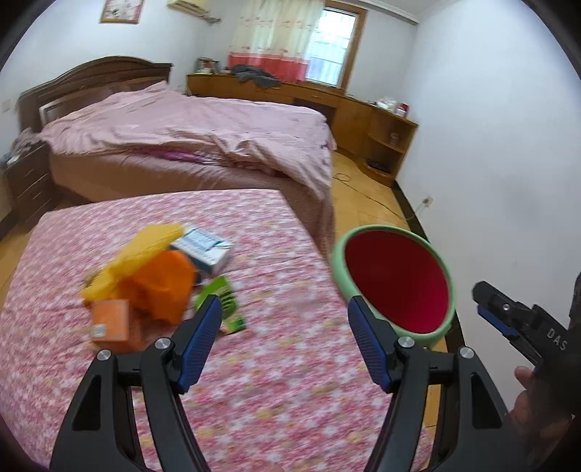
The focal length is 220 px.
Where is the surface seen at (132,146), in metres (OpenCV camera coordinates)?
(-0.702, -0.422, 0.766)

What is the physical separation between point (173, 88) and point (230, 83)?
0.829 metres

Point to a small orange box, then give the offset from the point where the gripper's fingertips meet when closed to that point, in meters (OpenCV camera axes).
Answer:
(109, 320), offset (-0.163, 0.038, 0.016)

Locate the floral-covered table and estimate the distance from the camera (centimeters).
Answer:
(276, 392), 18.2 centimeters

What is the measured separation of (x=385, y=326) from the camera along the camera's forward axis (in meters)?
0.085

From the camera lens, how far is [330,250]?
2.908ft

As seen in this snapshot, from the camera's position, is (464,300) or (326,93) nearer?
(464,300)

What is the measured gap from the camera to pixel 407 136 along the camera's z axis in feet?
6.439

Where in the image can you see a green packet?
[225,300]

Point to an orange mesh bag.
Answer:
[160, 287]

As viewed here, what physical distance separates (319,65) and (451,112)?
230.3 centimetres

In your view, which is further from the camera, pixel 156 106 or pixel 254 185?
pixel 156 106

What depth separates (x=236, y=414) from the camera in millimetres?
157

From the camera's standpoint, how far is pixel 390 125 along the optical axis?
2.140 metres

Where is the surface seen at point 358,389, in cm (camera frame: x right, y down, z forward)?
(7.6, 16.0, 19.2)

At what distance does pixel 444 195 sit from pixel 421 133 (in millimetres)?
865

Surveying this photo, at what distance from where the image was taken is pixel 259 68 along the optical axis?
2501 mm

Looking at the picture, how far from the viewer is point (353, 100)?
2.322 m

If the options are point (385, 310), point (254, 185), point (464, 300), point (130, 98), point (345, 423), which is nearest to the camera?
point (345, 423)

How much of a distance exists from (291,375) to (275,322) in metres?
0.067

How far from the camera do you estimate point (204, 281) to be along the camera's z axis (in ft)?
0.863
